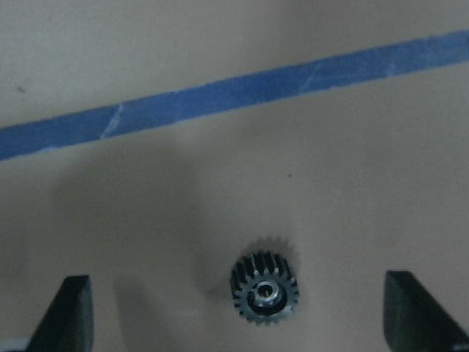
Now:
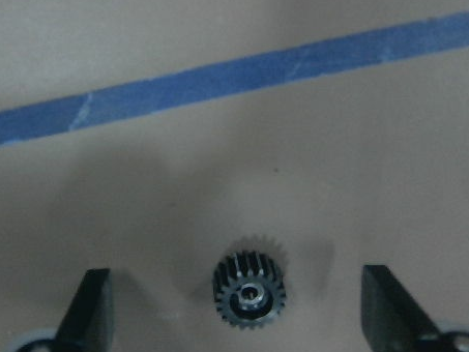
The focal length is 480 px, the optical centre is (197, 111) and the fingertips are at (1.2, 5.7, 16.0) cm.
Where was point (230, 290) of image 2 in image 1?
[247, 288]
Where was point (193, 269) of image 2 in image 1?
[212, 268]
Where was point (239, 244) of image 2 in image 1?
[255, 245]
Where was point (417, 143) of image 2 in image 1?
[421, 151]
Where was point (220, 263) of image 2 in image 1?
[237, 263]
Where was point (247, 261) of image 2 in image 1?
[263, 260]
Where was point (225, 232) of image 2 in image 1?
[242, 233]
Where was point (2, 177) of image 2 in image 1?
[38, 181]
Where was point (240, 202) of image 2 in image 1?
[256, 205]
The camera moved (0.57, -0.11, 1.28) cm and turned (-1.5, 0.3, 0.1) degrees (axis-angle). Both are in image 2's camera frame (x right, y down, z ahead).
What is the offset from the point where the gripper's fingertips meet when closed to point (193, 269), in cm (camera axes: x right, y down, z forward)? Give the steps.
In image 1: (212, 268)
Lens distortion: small
With the camera's turn undone = (212, 268) rotated by (1.5, -0.3, -0.1) degrees = (210, 254)
Disparity in x = 210 - 193 = 17 px
Pixels from centre = 210 - 197 = 13 px
Depth = (focal length * move right - pixels from centre * move ahead) / disparity = (480 * 0.57 - 13 * 1.28) / 17 = (273.6 - 16.64) / 17 = 256.96 / 17 = 15.1 cm
Right of the camera = (x - centre x) * depth / focal length = (193 - 197) * 15.1 / 480 = -0.1 cm
Down from the camera = (y - centre y) * depth / focal length = (269 - 111) * 15.1 / 480 = 5.0 cm
Offset = (right, down, depth) - fingertips = (-0.1, 5.0, 15.1) - (1.2, 5.7, 16.0) = (-1.3, -0.7, -0.9) cm
Would closing now pinch that exact spot? yes
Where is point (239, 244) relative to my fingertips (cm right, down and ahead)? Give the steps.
In image 1: (255, 245)
Lens distortion: small
With the camera's turn undone = (255, 245) rotated by (1.5, -0.3, -0.1) degrees = (252, 231)
Disparity in x = 252 - 239 = 13 px
Pixels from centre = 252 - 197 = 55 px
Depth = (focal length * move right - pixels from centre * move ahead) / disparity = (480 * 0.57 - 55 * 1.28) / 13 = (273.6 - 70.4) / 13 = 203.2 / 13 = 15.6 cm
Right of the camera = (x - centre x) * depth / focal length = (239 - 197) * 15.6 / 480 = 1.4 cm
Down from the camera = (y - centre y) * depth / focal length = (244 - 111) * 15.6 / 480 = 4.3 cm
Offset = (right, down, depth) - fingertips = (1.4, 4.3, 15.6) - (1.2, 5.7, 16.0) = (0.2, -1.4, -0.4) cm
Would closing now pinch that exact spot? maybe
